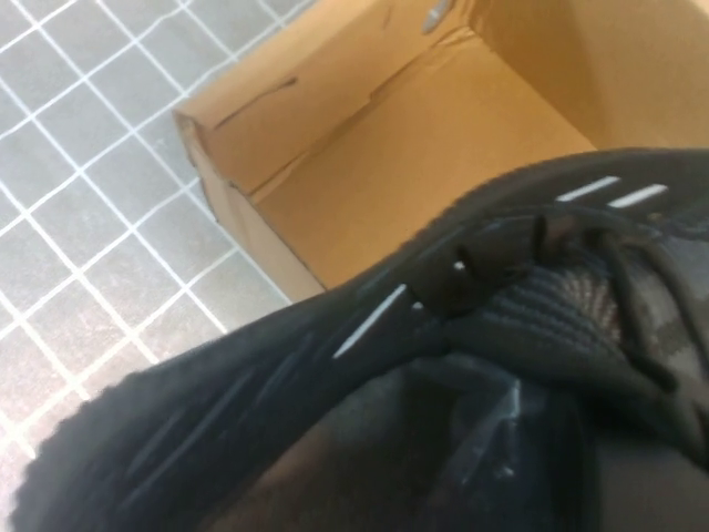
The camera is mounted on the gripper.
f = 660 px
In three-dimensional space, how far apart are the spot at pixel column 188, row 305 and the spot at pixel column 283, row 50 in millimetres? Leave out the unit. 160
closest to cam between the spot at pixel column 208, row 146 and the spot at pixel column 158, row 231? spot at pixel column 208, row 146
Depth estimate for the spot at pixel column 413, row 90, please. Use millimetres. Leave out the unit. 419
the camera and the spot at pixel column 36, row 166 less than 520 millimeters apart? yes
